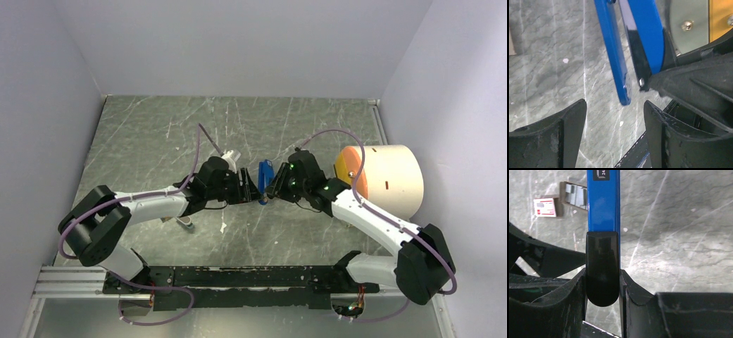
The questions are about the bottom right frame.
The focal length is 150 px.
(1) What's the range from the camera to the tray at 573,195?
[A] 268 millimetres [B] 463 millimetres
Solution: A
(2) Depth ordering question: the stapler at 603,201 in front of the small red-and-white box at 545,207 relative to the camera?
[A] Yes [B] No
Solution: A
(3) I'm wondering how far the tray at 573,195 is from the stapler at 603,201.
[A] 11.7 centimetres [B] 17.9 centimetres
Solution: B
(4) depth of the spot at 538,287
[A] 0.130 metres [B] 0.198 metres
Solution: A
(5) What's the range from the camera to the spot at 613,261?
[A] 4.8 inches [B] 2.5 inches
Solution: A
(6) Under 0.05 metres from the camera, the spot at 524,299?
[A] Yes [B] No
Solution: B
